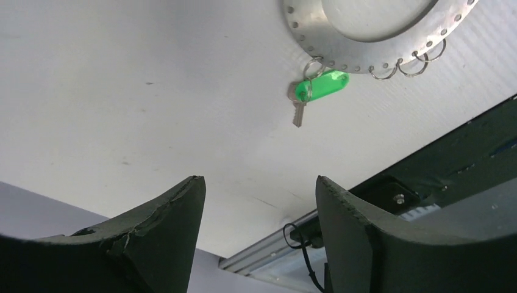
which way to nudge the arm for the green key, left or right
right
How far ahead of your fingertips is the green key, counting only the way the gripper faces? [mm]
115 millimeters
